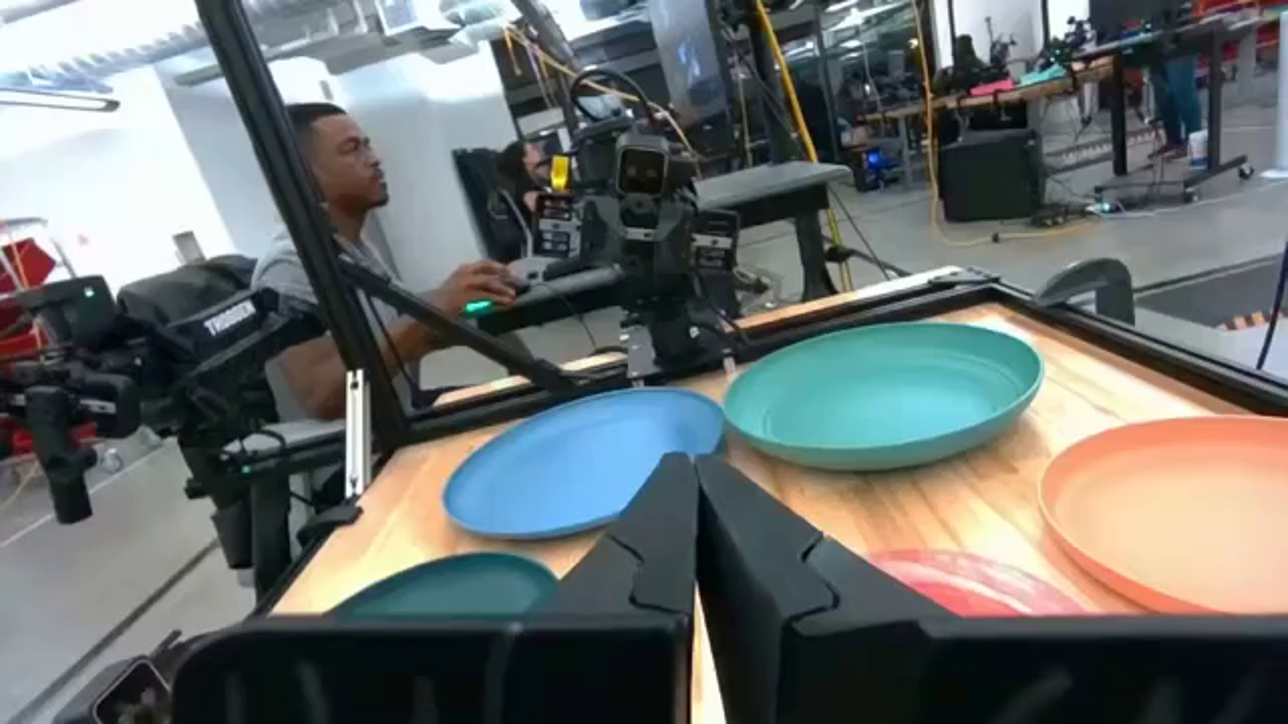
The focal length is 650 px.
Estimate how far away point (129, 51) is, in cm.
366.9
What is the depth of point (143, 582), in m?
2.431
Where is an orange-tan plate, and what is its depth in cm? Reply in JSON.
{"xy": [1164, 491], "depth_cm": 37.4}
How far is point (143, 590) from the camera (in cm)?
236.3
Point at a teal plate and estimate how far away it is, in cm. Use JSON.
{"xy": [878, 399], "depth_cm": 57.2}
